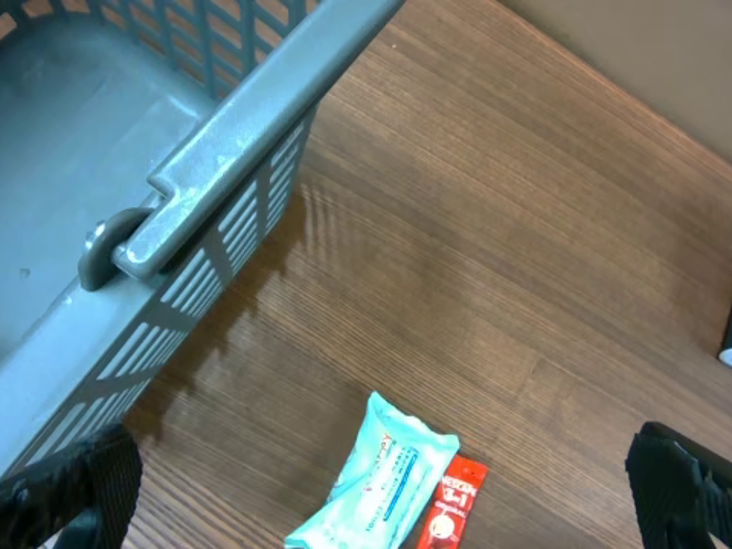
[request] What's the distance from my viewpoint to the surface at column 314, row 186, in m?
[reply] 0.416 metres
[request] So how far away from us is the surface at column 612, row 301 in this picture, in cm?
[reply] 43.1 centimetres
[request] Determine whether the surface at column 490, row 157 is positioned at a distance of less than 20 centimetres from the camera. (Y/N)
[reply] N
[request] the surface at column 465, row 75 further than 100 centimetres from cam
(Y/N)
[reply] N
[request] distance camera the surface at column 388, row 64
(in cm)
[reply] 45.0 centimetres
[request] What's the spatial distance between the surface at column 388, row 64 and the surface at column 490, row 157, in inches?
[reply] 5.0 inches
